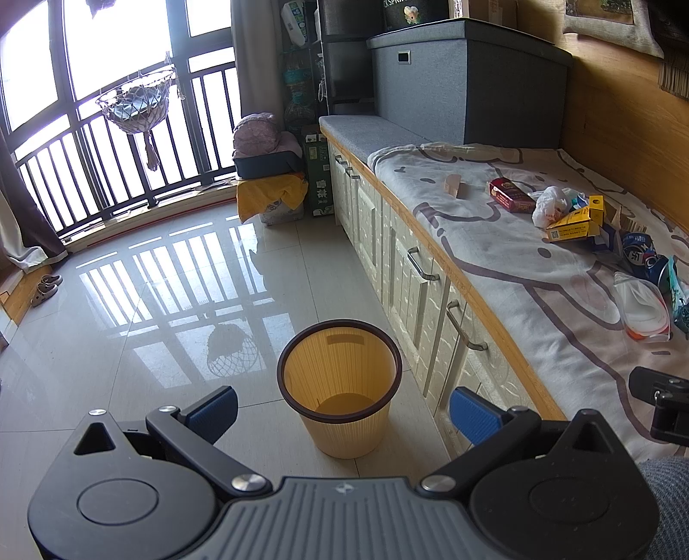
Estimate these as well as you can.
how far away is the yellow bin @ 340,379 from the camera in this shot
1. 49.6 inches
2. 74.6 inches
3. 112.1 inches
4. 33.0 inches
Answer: 4
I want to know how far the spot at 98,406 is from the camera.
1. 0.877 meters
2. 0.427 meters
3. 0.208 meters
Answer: 1
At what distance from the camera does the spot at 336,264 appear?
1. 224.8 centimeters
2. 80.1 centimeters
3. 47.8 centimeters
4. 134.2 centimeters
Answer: 4
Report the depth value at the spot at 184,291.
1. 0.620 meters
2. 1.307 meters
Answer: 2
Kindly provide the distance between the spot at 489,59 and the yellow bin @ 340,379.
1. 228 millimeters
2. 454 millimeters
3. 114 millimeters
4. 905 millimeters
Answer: 4
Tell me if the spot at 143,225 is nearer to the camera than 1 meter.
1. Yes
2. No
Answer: 2
